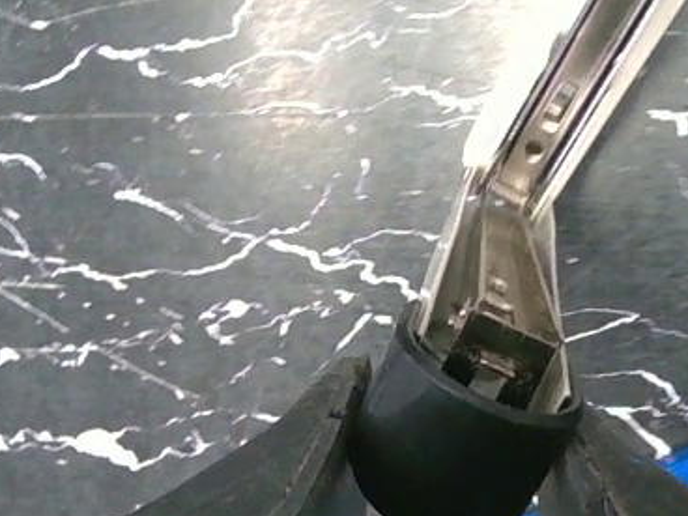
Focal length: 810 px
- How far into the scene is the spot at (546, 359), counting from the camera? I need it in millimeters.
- approximately 122 mm
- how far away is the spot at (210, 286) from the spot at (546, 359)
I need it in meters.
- approximately 0.194 m
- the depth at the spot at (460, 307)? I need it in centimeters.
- approximately 12.2 cm
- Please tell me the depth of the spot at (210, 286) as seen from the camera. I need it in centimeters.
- approximately 30.0 cm
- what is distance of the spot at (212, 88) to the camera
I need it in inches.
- approximately 11.3 in
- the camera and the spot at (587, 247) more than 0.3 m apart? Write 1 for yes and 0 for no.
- 0
